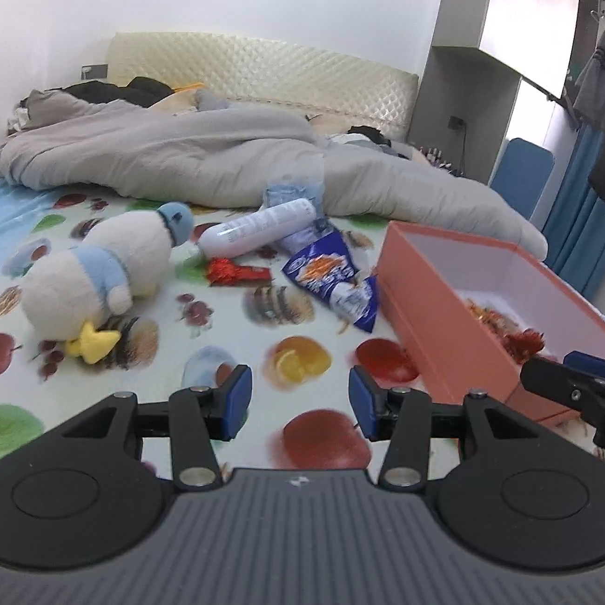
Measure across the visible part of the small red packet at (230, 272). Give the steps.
Actual size ≈ 10.1 cm
Endpoints: (205, 272), (270, 272)
Apparent size = 270 - 205 = 65 px
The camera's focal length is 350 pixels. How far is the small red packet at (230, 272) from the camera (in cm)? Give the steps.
Depth = focal length * actual size / apparent size = 350 * 10.1 / 65 = 54.4 cm
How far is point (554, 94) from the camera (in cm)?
144.9
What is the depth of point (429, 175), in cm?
98.0
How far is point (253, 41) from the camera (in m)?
1.516
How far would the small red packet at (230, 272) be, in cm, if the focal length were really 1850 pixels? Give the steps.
Depth = focal length * actual size / apparent size = 1850 * 10.1 / 65 = 287.5 cm
